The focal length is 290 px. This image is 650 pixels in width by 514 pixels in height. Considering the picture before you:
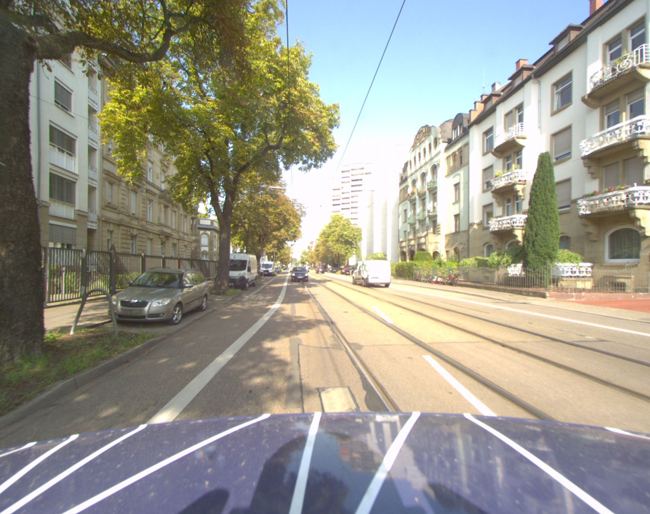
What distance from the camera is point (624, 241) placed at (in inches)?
656

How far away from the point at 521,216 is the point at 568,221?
310 cm

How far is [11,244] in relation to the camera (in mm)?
3804

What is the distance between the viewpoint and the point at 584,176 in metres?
18.8

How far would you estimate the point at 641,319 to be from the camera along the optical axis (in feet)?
31.7

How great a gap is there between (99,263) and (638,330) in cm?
1859

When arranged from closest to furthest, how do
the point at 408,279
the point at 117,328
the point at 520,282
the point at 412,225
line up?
the point at 117,328, the point at 520,282, the point at 408,279, the point at 412,225

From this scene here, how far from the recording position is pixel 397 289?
20426 millimetres

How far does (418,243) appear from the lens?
37454mm

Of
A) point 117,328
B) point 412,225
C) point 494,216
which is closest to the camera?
point 117,328

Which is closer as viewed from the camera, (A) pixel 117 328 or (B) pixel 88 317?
(A) pixel 117 328

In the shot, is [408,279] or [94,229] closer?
[94,229]

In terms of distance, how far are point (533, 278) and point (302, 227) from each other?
178 feet

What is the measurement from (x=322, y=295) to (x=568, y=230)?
56.2 feet

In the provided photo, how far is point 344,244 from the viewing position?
62968 millimetres

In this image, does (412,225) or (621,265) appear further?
(412,225)

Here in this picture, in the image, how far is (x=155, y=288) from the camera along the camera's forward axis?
7.97 metres

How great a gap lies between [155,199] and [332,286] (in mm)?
20745

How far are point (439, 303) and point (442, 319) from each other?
175 inches

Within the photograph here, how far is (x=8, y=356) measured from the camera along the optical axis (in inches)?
147

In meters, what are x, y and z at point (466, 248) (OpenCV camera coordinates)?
(14.72, -0.89, 30.77)

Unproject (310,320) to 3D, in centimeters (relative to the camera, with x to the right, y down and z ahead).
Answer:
(-45, 192, 867)

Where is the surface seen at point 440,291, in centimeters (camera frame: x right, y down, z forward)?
(764, 233, 1946)
